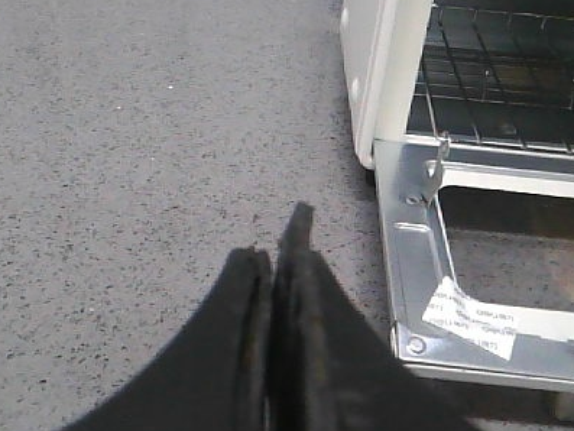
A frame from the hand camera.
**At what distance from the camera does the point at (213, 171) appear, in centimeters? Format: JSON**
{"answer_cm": 44.6}

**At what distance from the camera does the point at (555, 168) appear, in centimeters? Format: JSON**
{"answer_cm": 40.5}

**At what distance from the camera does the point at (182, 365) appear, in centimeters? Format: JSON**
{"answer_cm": 8.3}

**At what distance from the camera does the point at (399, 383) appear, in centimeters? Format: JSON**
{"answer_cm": 8.0}

